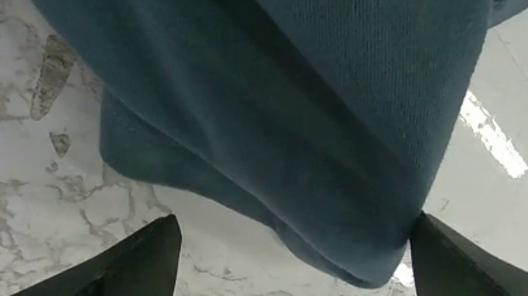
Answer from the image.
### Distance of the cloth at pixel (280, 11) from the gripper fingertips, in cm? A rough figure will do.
6 centimeters

